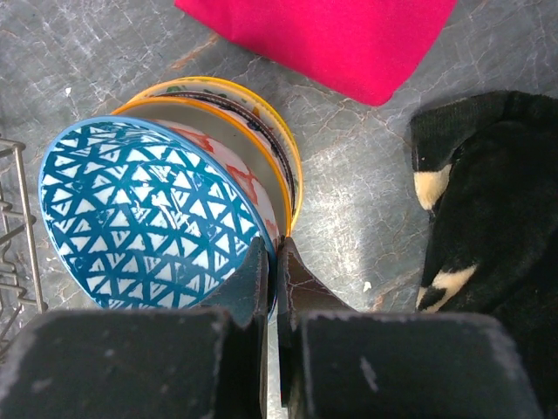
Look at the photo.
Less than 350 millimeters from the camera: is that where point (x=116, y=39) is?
yep
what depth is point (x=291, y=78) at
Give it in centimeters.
24.4 centimeters.
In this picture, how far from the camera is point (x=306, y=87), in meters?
Roughly 0.246 meters from the viewpoint.
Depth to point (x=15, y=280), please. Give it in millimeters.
It's about 309 millimeters away.
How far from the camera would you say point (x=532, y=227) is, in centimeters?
Close to 18.9 centimeters.
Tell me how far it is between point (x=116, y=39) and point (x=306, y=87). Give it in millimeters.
Just about 138 millimeters.
